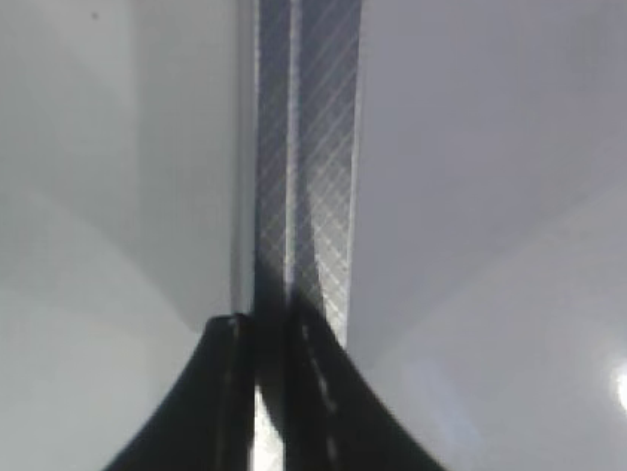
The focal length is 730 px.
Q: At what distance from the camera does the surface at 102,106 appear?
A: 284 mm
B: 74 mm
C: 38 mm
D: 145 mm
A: D
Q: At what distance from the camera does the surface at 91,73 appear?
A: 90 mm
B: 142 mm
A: B
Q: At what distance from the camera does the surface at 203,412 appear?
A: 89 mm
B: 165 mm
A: A
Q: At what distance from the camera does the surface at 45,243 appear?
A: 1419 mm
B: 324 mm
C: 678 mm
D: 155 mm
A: D
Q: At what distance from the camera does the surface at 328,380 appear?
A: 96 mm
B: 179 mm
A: A
